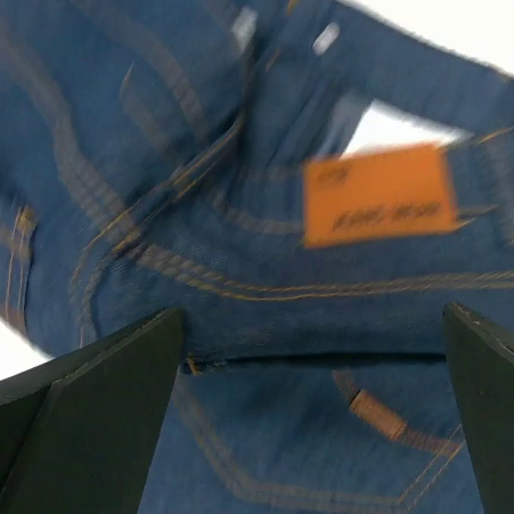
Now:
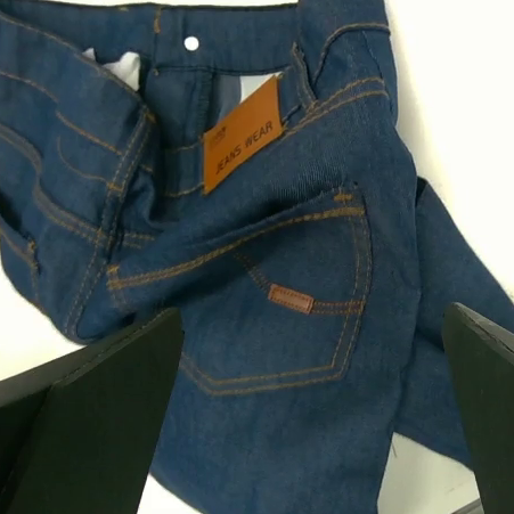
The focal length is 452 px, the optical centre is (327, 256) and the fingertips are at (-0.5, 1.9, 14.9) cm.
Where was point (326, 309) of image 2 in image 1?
[415, 441]
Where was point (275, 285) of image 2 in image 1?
[362, 394]
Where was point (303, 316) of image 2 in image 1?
[386, 441]
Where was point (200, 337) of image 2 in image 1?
[245, 428]
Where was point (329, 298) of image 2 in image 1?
[424, 428]
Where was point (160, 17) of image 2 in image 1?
out of view
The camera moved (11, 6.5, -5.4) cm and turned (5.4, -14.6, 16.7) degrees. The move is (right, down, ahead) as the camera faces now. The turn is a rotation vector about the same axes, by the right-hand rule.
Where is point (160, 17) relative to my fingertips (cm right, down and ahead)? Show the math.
In image 1: out of view, so can't triangulate
Depth ≈ 29.8 cm
Right of the camera ≈ -11.2 cm
Down from the camera ≈ -15.9 cm
Offset = (right, down, depth) - fingertips = (-11.2, -15.9, 29.8) - (-0.5, 1.9, 14.9) = (-10.7, -17.8, 14.9) cm
Would closing now pinch that exact spot? no
